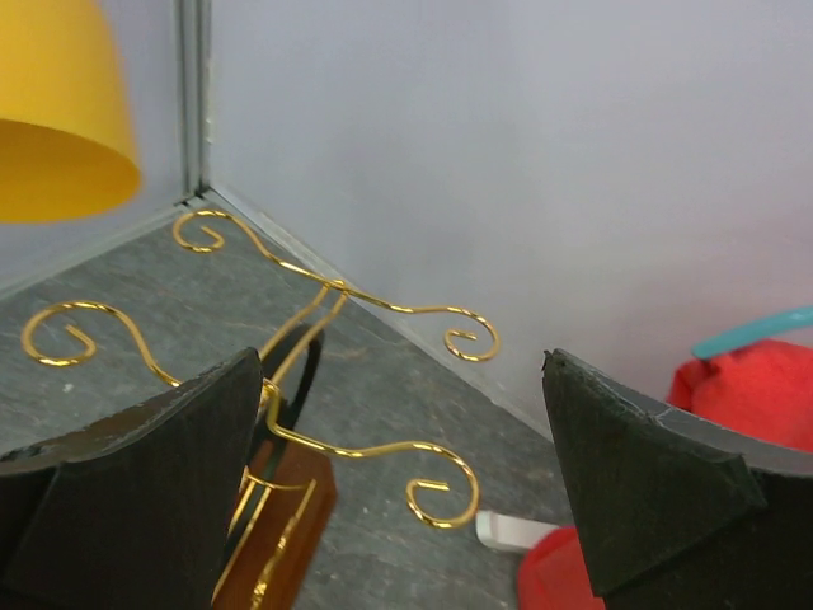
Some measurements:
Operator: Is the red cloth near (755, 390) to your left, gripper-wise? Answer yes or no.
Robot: No.
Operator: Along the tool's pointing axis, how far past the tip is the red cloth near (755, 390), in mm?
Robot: About 47 mm.
